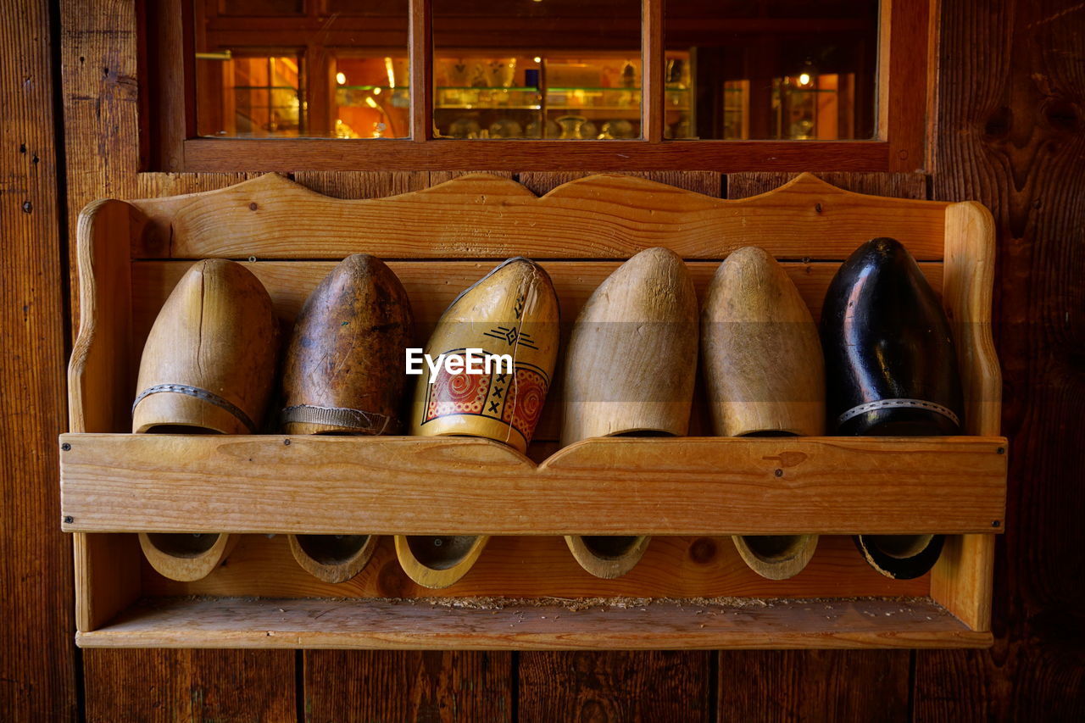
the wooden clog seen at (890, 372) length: 27 centimeters
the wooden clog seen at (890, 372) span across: 10 centimeters
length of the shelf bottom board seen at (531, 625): 77 centimeters
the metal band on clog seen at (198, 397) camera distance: 71 centimeters
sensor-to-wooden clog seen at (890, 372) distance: 72 centimeters
